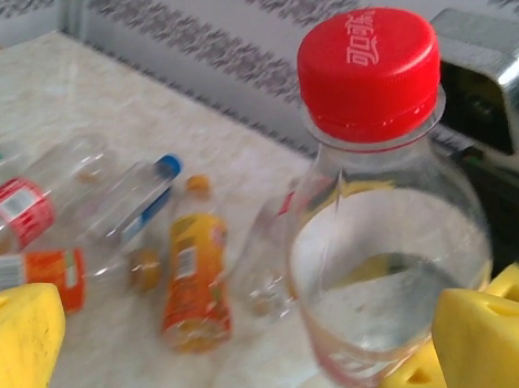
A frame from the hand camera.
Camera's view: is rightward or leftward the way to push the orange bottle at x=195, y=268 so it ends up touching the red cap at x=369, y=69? rightward
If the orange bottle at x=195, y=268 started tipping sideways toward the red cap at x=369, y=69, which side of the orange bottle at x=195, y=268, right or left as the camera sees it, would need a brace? right
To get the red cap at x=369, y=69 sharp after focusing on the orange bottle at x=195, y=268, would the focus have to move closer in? yes
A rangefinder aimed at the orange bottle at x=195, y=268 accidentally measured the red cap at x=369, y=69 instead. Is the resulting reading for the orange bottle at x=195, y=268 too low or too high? too low
